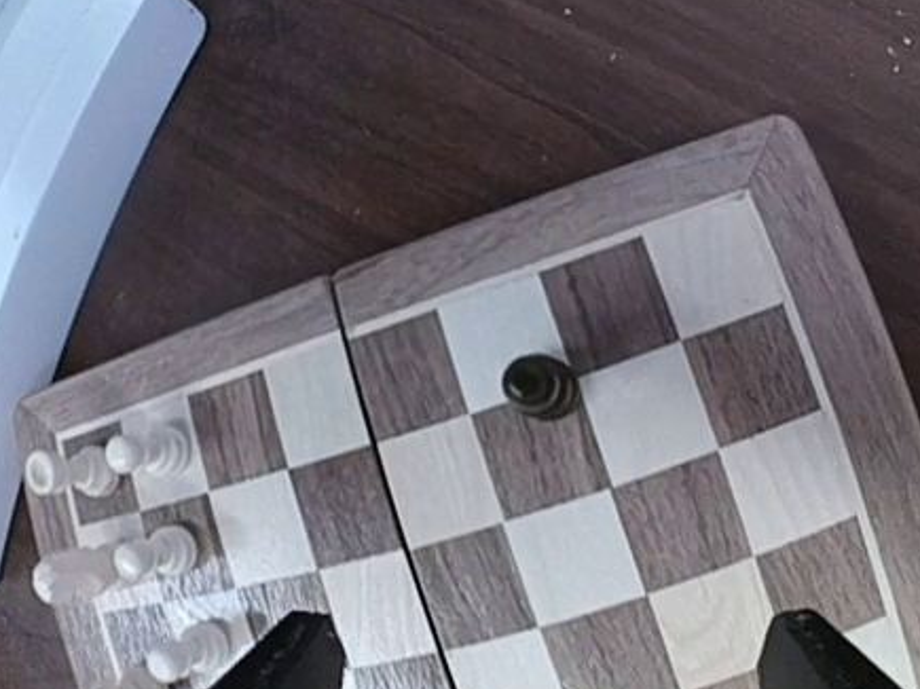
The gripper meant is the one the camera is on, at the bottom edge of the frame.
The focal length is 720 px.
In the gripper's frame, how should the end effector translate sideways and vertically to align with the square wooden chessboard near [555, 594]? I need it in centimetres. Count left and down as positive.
-0.2, 6.1

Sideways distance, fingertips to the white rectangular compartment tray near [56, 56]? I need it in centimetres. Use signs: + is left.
22.4

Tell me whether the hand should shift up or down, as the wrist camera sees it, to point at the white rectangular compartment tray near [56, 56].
up

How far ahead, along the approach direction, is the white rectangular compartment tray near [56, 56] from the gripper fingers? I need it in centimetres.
22.2

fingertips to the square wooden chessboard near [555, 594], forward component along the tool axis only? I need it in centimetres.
6.6

